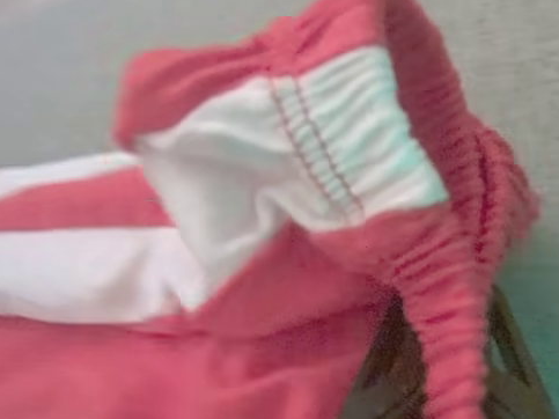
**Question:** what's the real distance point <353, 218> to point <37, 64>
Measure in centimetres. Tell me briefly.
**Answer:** Somewhere around 35.4 centimetres.

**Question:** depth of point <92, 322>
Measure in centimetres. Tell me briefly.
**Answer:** I'd estimate 19.4 centimetres.

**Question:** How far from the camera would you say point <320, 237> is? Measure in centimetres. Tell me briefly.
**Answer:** Roughly 8.6 centimetres.

